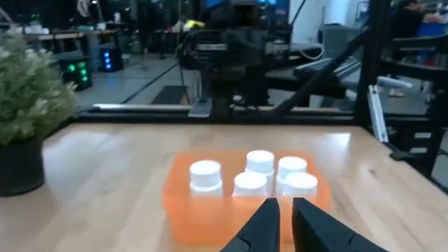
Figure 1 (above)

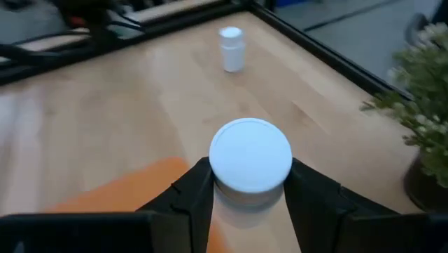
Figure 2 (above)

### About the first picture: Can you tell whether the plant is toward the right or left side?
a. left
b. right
a. left

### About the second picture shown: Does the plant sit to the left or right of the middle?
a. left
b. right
b. right

